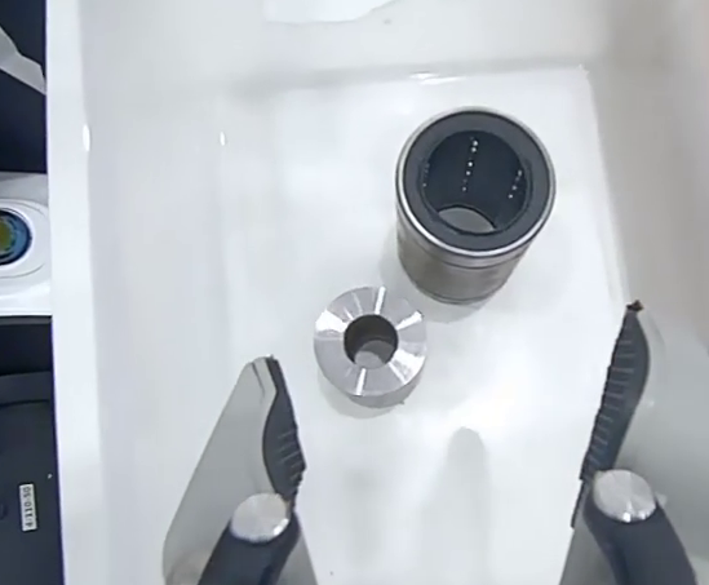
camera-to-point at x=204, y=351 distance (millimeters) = 260
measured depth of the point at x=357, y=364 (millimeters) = 207
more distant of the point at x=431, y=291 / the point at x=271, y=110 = point at x=271, y=110
